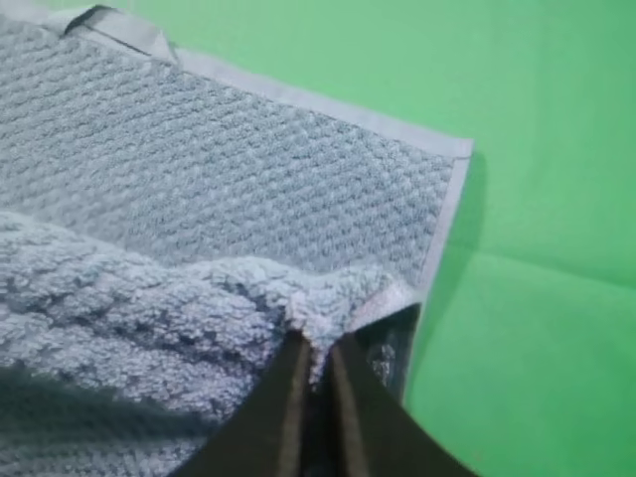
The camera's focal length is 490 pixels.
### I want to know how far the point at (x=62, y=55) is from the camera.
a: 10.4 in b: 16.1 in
a

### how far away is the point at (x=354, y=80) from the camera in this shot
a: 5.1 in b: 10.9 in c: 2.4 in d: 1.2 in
b

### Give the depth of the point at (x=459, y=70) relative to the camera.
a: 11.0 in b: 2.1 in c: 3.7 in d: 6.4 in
a

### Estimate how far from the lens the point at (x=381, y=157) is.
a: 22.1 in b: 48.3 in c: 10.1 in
c

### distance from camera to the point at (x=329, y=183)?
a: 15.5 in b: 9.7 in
b

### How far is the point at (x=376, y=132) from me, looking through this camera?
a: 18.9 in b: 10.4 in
b

